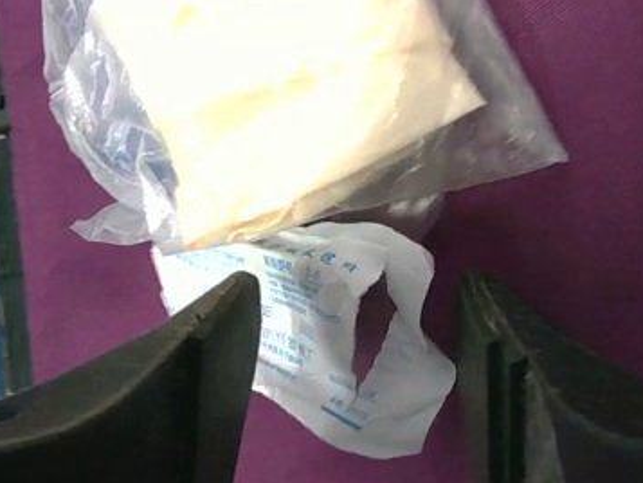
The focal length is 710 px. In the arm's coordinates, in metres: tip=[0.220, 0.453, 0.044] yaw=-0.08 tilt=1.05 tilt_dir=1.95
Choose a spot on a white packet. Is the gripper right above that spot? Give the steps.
White packet: at (314, 271)
Going straight down, the gripper lands at: (355, 284)
Gap right in the picture ≈ -0.011 m
Gap up in the picture ≈ 0.002 m
Picture right, in the arm's axes = (cos(yaw), sin(yaw)) = (cos(-0.08), sin(-0.08)) = (0.997, -0.080)
Picture up, in the arm's axes = (-sin(yaw), cos(yaw)) = (0.080, 0.997)
Move = gap right × picture right + gap up × picture up = -0.011 × (0.997, -0.080) + 0.002 × (0.080, 0.997) = (-0.011, 0.003) m
Target = tip + move = (0.220, 0.453) + (-0.011, 0.003) = (0.209, 0.456) m
Length of the move = √((-0.011)² + 0.003²) = 0.011 m
Lined up (within 0.02 m)? 0.011 < 0.02, so yes
